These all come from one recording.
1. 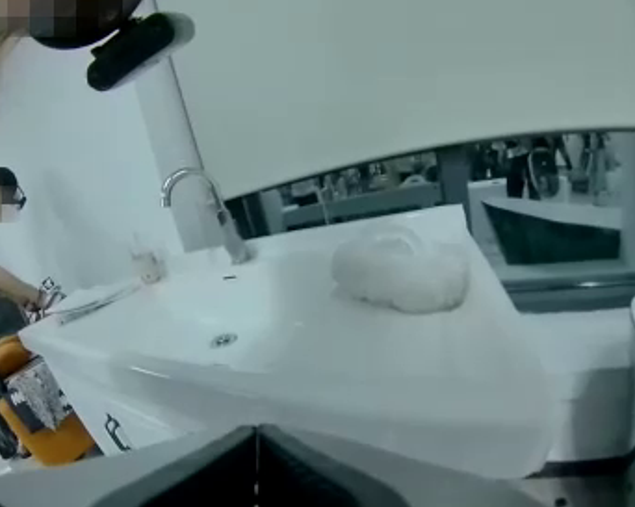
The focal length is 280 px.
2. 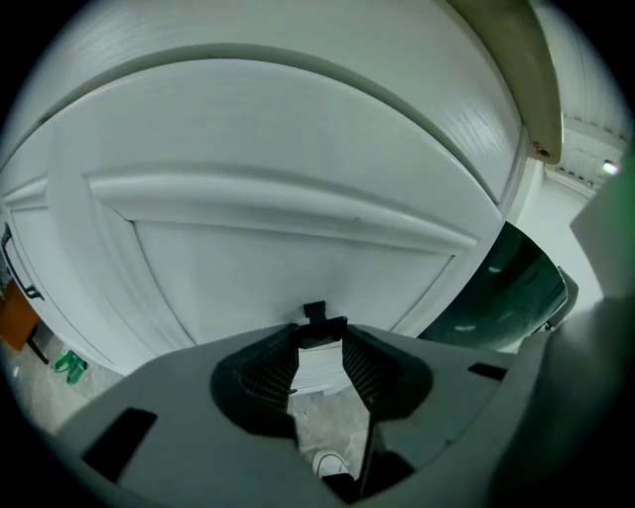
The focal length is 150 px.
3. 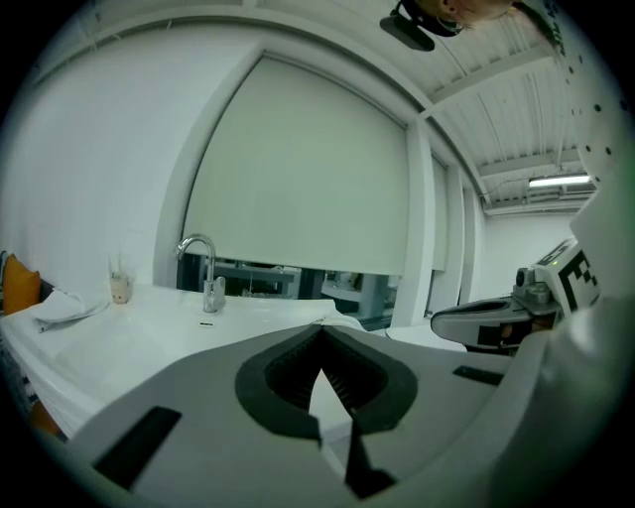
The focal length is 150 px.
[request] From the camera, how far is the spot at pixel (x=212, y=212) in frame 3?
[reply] The depth is 541mm.
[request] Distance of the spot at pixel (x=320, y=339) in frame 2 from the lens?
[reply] It's 94mm away.
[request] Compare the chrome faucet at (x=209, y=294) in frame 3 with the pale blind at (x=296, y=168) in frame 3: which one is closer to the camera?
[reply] It looks like the chrome faucet is nearer.
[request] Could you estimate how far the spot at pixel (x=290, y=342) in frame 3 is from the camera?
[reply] It's 79mm away.
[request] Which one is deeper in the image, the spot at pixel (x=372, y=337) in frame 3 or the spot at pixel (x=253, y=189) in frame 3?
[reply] My answer is the spot at pixel (x=253, y=189) in frame 3.
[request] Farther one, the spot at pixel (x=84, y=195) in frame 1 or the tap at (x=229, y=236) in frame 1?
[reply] I'd go with the spot at pixel (x=84, y=195) in frame 1.
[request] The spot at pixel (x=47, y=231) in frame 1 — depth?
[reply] That's 985mm.
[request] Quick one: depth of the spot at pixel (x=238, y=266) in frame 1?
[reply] 594mm from the camera.
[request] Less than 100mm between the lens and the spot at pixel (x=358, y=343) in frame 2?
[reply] yes
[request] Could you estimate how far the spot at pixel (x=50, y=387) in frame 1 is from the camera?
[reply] 585mm.
